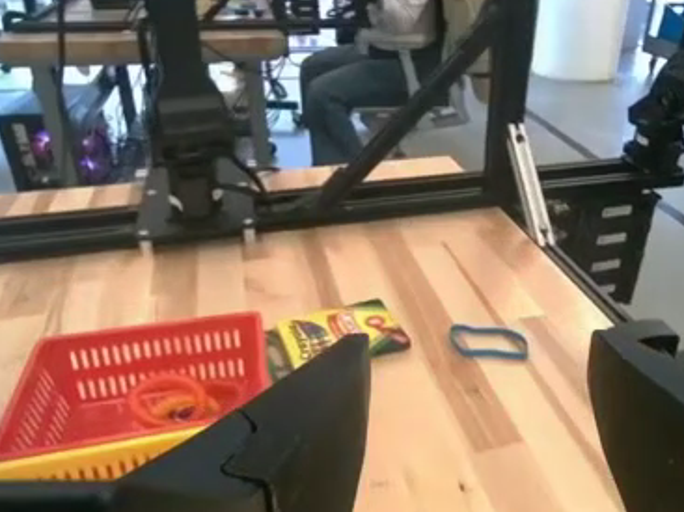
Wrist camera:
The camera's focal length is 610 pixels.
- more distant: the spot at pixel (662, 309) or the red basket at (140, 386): The spot at pixel (662, 309)
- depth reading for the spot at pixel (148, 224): 68.8 cm
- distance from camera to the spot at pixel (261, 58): 186.3 cm
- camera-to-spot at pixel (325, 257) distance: 65.5 cm
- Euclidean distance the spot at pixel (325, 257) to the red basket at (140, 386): 26.6 cm
